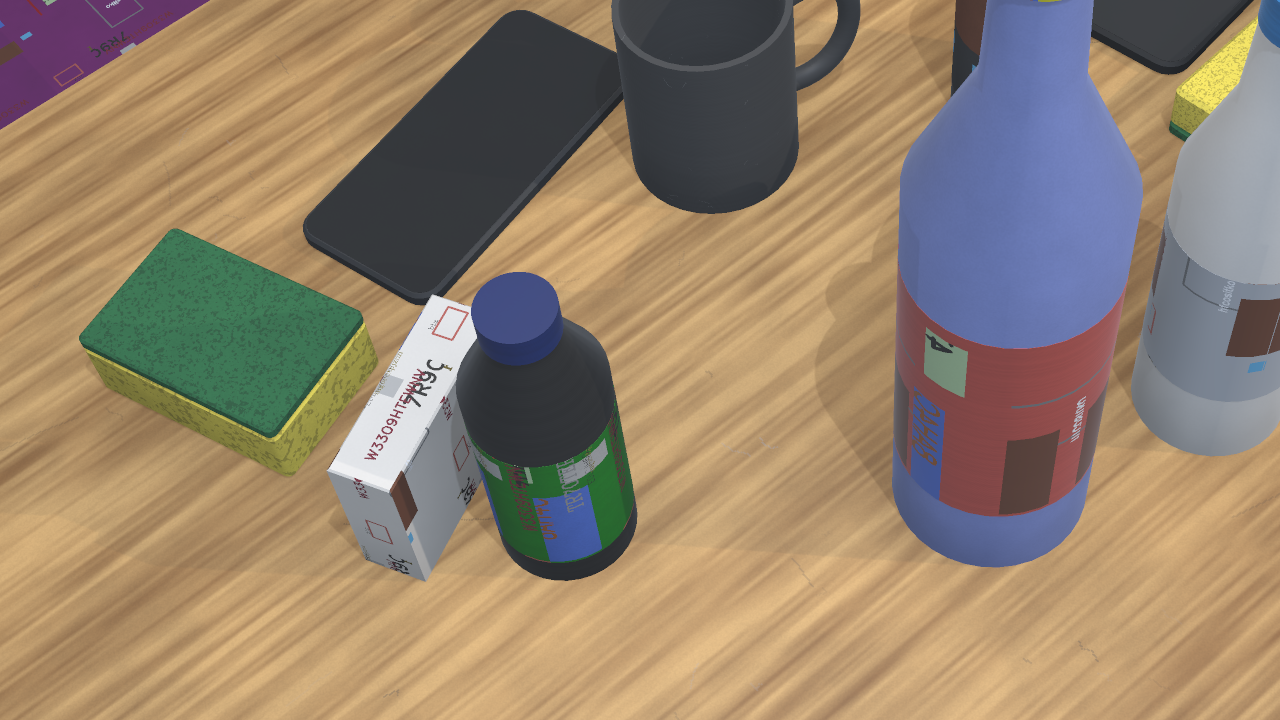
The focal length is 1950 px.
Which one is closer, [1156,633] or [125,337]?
[1156,633]

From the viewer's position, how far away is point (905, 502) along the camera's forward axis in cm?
75.4

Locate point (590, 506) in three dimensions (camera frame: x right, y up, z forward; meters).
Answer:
(-0.018, -0.054, 0.727)

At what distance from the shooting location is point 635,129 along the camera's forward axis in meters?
0.843

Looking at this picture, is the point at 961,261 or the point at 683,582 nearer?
the point at 961,261

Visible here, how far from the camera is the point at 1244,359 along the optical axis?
2.342ft

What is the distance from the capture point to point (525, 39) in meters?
0.919

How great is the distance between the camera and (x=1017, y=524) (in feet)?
2.379

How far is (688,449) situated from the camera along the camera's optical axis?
795 mm

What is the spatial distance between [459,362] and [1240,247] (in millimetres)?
286

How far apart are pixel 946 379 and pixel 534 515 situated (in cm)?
16.5

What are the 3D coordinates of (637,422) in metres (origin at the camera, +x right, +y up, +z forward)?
(-0.001, -0.026, 0.804)

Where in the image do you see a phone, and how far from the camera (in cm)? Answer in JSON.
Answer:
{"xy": [467, 157], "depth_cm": 88.2}

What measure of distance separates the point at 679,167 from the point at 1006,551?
0.723 feet

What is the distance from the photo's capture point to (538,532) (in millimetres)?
735

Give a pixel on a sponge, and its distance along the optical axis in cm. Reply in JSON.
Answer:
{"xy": [231, 350], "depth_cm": 79.8}

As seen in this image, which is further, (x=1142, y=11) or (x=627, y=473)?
(x=1142, y=11)

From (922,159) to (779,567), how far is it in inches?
8.32

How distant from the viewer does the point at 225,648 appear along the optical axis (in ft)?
2.506
